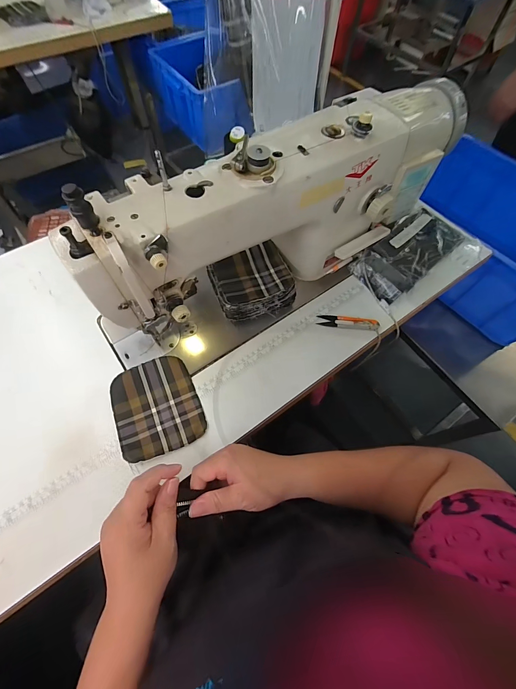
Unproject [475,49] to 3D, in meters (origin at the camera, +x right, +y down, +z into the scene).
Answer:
(1.300, -1.759, 1.789)

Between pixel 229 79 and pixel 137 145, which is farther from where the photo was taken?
pixel 137 145

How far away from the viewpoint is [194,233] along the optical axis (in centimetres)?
32.1

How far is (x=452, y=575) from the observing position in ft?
0.67

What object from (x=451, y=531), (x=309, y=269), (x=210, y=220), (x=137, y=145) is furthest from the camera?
(x=137, y=145)

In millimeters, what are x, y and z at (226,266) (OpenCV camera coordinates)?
(-53, -131, 507)

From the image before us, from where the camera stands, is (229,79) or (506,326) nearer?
(229,79)

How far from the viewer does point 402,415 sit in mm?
1041

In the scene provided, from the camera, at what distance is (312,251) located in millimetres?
483

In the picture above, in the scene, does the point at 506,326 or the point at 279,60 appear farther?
the point at 506,326

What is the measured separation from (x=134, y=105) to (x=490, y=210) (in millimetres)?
1474

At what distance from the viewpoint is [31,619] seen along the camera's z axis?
1.970 feet

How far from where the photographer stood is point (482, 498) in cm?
27.9

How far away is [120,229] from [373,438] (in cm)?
104.4

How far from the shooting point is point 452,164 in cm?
95.8

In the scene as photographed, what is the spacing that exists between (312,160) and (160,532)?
429 millimetres

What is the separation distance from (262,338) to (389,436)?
2.540 feet

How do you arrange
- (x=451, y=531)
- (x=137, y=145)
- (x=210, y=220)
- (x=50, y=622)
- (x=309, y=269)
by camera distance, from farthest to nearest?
(x=137, y=145) > (x=50, y=622) > (x=309, y=269) > (x=210, y=220) > (x=451, y=531)

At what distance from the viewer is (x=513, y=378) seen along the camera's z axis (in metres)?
0.73

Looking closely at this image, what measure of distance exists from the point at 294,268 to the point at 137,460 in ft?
1.27

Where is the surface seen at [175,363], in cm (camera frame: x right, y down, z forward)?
(-12.8, 3.0, 46.3)

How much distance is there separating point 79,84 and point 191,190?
1.19 m

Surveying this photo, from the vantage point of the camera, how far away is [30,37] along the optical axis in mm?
913
